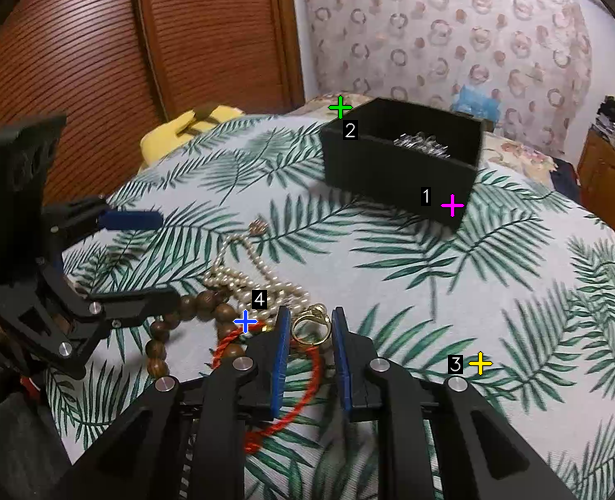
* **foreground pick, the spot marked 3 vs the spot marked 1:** the spot marked 3
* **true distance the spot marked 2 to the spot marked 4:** 130 centimeters
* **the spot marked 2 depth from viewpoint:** 117 centimeters
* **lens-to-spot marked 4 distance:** 14 centimeters
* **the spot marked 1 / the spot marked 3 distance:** 11 centimeters
